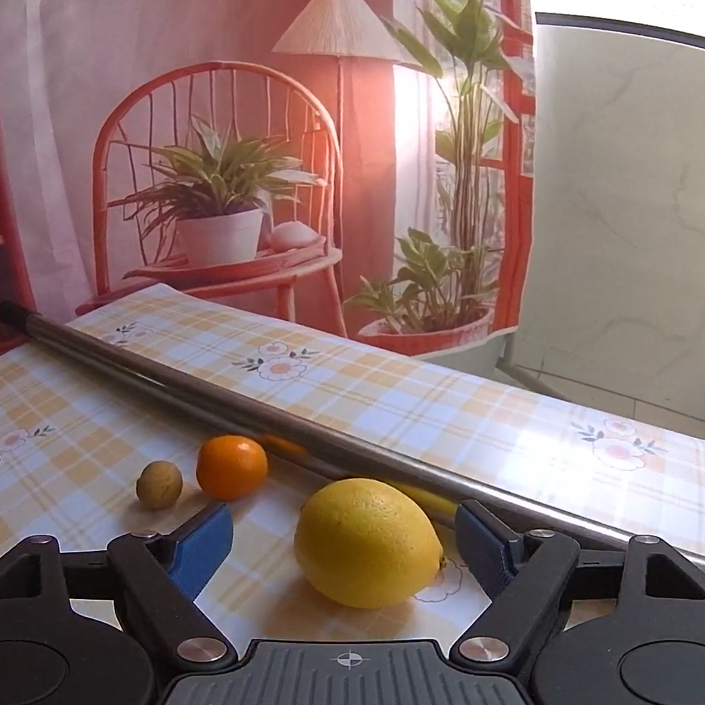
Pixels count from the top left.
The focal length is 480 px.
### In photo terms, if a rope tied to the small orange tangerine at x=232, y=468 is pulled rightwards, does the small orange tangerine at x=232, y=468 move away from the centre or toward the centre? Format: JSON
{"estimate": "toward the centre"}

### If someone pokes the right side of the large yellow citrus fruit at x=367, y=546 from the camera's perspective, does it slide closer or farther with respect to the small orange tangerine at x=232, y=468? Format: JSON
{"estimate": "closer"}

